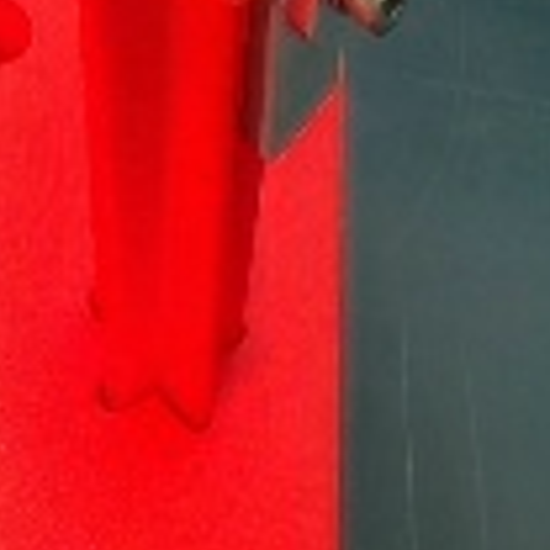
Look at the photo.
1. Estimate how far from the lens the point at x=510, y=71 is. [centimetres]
~33.1 centimetres.
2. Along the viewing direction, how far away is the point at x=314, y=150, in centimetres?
~22.8 centimetres.
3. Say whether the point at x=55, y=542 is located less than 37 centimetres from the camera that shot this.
Yes.
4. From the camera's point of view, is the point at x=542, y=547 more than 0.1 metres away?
Yes.
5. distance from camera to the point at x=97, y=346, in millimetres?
~189 millimetres.
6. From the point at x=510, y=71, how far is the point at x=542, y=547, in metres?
~0.145 metres.
